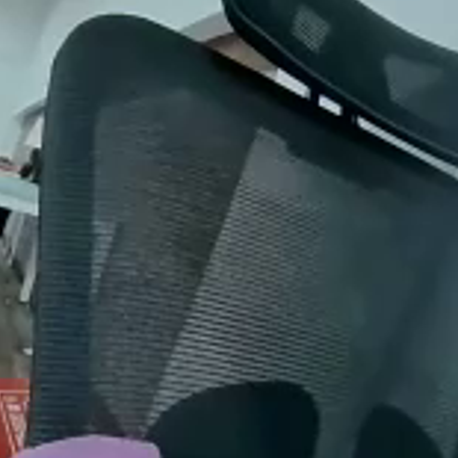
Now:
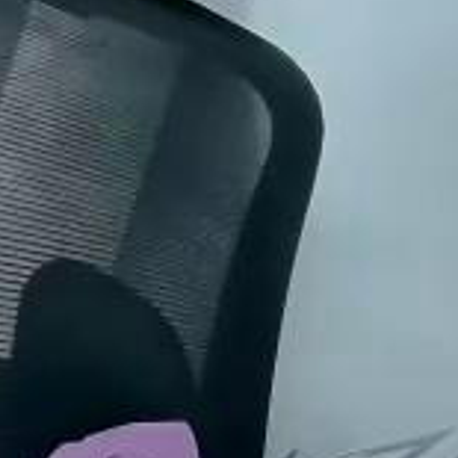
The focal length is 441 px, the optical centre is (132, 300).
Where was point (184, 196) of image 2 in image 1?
[443, 350]
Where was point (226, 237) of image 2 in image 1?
out of view
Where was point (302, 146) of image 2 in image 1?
out of view
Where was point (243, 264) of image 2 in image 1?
out of view
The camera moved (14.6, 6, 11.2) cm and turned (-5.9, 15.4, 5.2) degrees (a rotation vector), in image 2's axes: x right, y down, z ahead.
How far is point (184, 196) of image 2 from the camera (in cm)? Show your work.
Match in image 1: (443, 350)
Lens distortion: too large to triangulate
Depth ≈ 31.6 cm
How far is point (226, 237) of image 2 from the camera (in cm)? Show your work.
Match in image 1: out of view, so can't triangulate
Depth ≈ 33.2 cm
